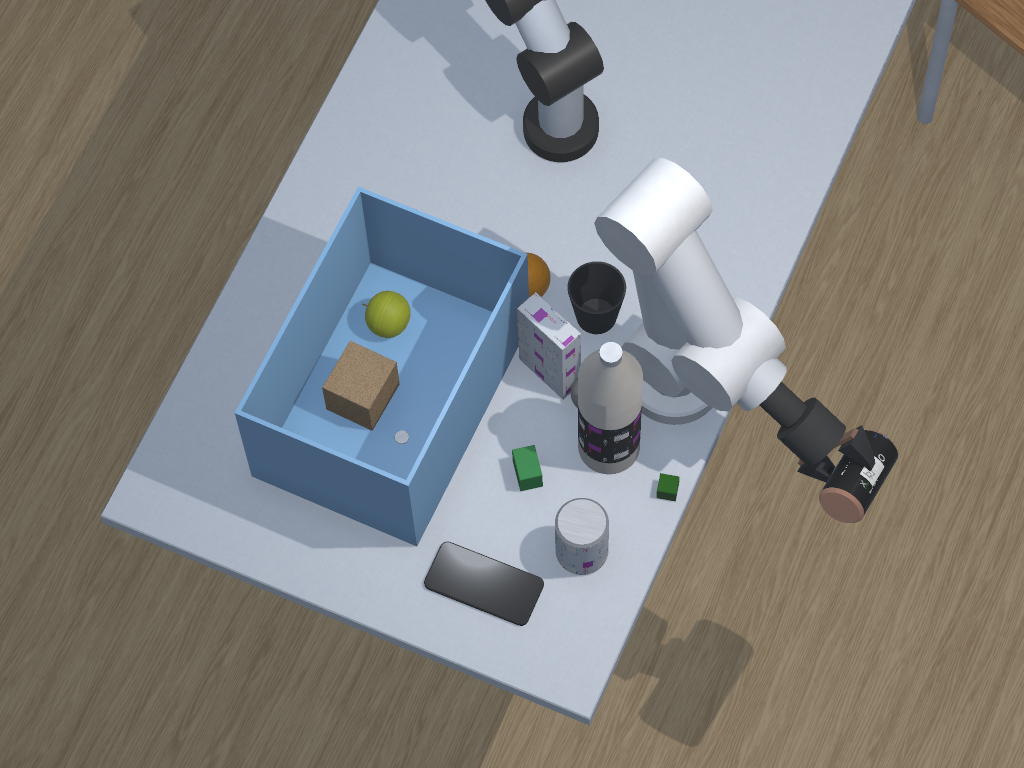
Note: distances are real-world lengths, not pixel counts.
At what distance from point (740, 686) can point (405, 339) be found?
96.9 cm

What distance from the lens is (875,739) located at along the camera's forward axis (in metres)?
4.670

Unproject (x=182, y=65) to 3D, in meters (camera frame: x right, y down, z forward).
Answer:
(-0.604, -0.583, 5.235)

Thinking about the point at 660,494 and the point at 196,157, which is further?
the point at 196,157

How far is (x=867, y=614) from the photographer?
476.1 centimetres

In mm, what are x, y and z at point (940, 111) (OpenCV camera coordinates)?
(774, -492, 5159)

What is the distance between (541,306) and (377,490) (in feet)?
1.148

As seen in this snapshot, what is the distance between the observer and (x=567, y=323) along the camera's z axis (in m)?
3.953

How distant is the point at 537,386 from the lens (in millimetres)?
4098

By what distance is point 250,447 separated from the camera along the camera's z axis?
3.943 metres

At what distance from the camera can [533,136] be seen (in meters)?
4.230

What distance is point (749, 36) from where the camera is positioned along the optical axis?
4.334 m

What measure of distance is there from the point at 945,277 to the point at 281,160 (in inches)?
47.36

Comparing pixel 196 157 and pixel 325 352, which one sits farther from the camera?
pixel 196 157

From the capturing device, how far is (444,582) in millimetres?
3967

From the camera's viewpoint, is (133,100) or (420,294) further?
(133,100)

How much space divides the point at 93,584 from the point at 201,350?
823 mm
